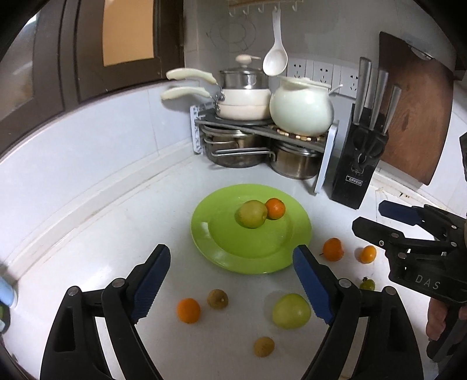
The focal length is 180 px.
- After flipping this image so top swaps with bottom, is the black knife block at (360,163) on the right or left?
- Right.
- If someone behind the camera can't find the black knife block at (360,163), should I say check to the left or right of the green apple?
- Right.
